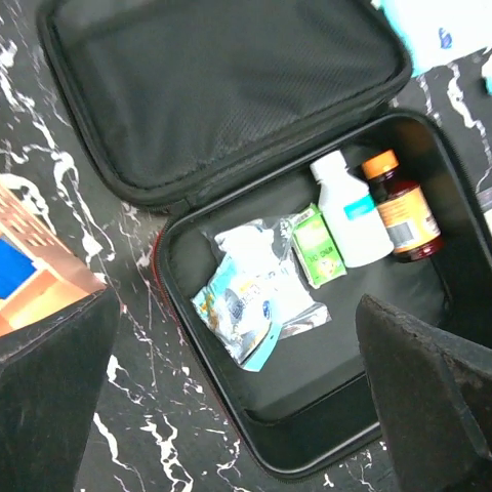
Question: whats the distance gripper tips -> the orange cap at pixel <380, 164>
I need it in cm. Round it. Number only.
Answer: 26

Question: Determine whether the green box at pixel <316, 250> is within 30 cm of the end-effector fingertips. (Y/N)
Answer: Y

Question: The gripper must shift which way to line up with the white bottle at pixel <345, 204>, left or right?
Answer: right

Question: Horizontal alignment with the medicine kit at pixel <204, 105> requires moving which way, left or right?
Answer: left

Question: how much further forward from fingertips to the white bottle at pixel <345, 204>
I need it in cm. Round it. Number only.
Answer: 17

